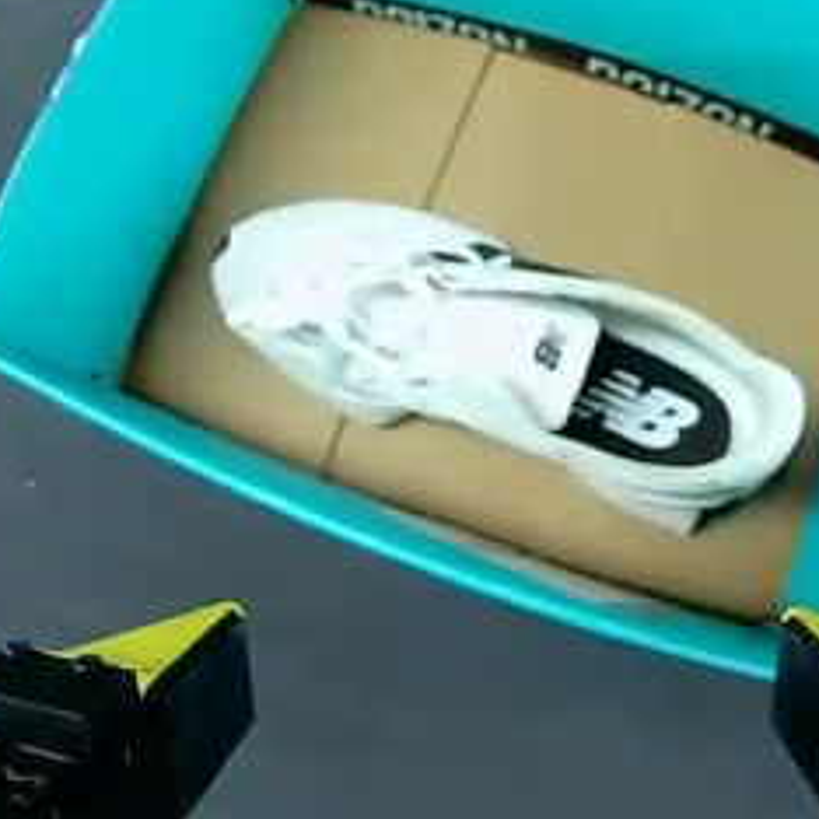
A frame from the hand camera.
(1) Is the strip of image to the left of the dark insole wider than the strip to its right?
Solution: Yes
(2) If crop_x is updated from the shoe's center x to the dark insole's center x, does the crop move toward the right or left?
Solution: Right
